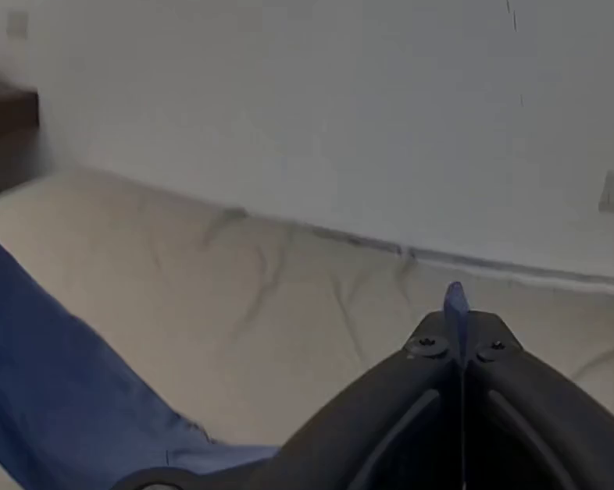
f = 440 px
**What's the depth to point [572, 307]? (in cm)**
Close to 74.7 centimeters.

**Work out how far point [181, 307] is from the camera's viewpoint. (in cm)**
Depth: 78.4 centimeters.

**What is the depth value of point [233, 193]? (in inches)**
46.2 inches.

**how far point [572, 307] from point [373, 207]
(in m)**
Roughly 0.560 meters in a straight line.

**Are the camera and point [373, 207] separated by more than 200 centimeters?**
no

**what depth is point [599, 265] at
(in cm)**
It's roughly 87.6 centimeters from the lens.

